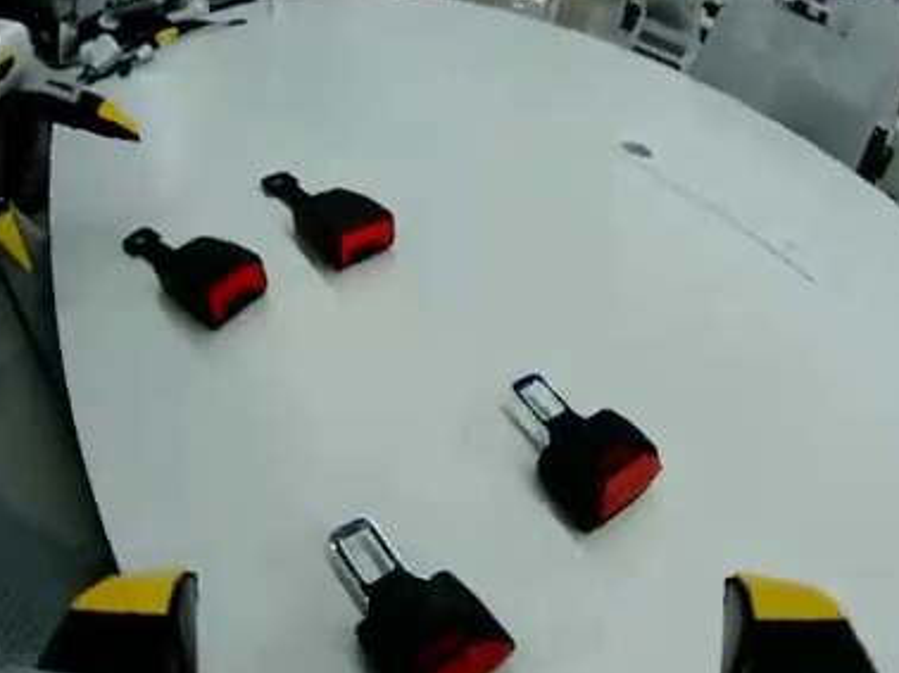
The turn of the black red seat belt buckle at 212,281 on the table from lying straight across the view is 34°.
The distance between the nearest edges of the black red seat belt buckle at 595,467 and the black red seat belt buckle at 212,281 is 6.3 inches.
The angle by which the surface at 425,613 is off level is 23°.
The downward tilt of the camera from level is 46°.
